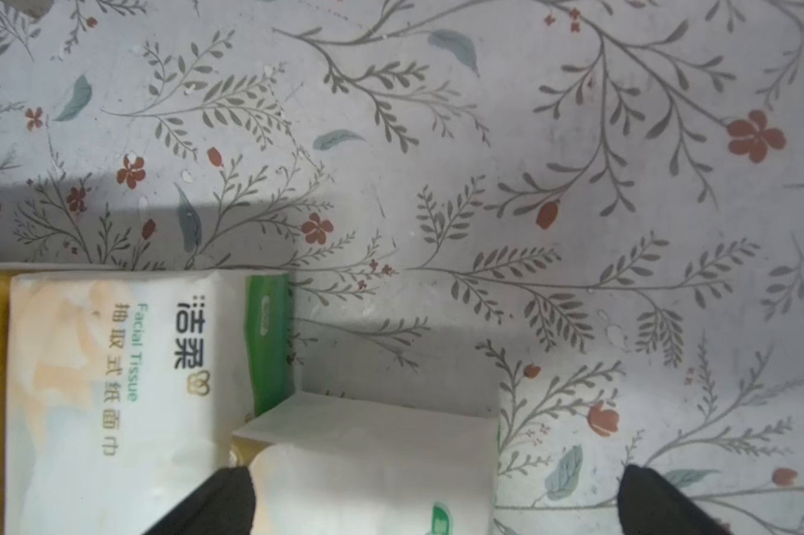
[request] What's the distance to the white tissue pack @ (x=375, y=479) from the camera position?
[a] 19.0 centimeters
[b] 7.8 centimeters
[c] 12.2 centimeters
[reply] c
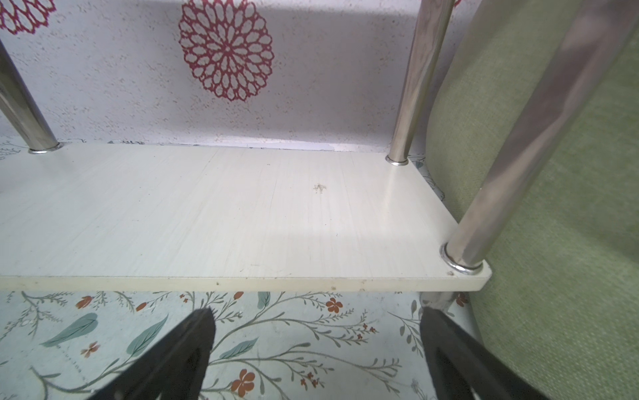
[request] What's the distance to the chrome leg @ (x=511, y=170) from the camera position?
[a] 12.7 centimeters
[b] 7.4 centimeters
[reply] a
